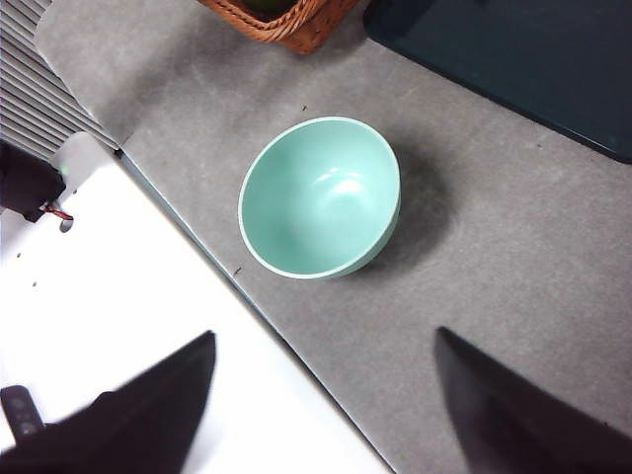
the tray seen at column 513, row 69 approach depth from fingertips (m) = 0.252
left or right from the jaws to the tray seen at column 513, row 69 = right
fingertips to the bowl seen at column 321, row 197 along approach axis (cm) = 24.5
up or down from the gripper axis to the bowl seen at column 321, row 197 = down
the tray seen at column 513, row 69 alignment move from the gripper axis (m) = 0.141 right; 0.067 up
